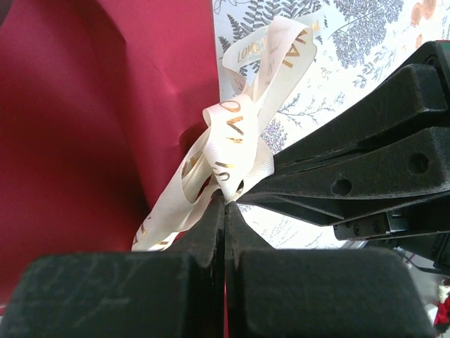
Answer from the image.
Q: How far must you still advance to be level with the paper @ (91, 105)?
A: 67 millimetres.
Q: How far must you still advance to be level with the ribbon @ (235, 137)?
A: 7 millimetres.
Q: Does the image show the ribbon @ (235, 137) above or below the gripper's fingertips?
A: Above.
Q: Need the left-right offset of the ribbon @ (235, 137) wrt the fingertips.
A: Right by 5 millimetres.
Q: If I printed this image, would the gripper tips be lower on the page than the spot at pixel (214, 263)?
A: No.
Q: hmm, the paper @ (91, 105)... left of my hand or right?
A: Left.
